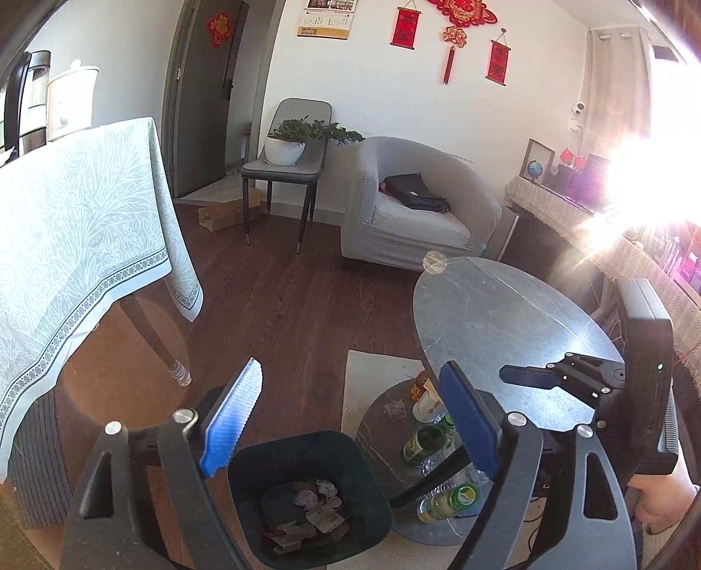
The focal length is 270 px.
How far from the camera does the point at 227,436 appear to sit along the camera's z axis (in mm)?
79

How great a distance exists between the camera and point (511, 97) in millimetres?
1160

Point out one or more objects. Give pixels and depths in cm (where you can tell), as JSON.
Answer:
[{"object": "grey armchair", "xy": [416, 210], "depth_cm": 122.9}, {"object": "plant", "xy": [288, 158], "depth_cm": 127.2}, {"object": "pale cloth", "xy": [74, 245]}, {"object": "small crumpled paper", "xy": [394, 410], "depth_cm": 62.0}, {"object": "dark green trash bin", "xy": [306, 495], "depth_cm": 48.4}]

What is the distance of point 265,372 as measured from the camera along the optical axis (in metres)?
0.797

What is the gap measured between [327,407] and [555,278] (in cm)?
174.9

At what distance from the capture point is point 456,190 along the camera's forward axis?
51.38 inches

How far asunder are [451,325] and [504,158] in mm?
1709

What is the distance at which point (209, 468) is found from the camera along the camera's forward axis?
0.061 m

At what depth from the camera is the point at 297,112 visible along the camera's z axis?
4.348ft

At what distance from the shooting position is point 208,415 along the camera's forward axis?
75 millimetres

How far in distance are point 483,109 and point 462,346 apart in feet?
5.599

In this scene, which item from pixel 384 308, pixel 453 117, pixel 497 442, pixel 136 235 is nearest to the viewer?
pixel 497 442

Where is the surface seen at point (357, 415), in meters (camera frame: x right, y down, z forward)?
(0.028, 0.367, 0.734)

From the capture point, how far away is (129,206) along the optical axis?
0.307 metres

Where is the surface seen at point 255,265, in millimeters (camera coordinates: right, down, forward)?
(-454, -125, 1268)

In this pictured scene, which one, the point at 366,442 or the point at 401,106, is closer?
the point at 366,442

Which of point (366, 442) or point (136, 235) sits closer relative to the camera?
point (136, 235)

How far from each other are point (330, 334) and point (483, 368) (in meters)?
0.760
